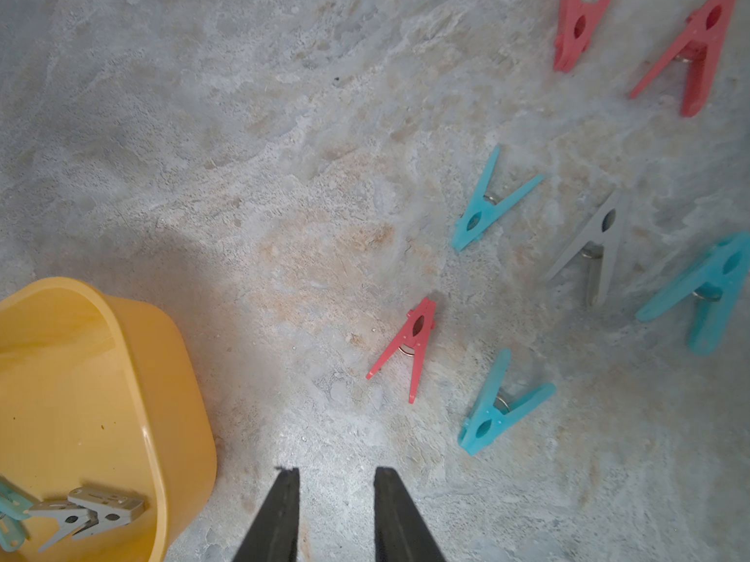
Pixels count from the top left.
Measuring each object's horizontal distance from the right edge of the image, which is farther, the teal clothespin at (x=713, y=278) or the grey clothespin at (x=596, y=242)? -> the grey clothespin
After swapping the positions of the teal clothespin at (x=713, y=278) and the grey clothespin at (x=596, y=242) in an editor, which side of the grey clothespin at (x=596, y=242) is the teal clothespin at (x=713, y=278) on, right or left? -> left
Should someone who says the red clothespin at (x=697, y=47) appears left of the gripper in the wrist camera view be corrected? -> yes
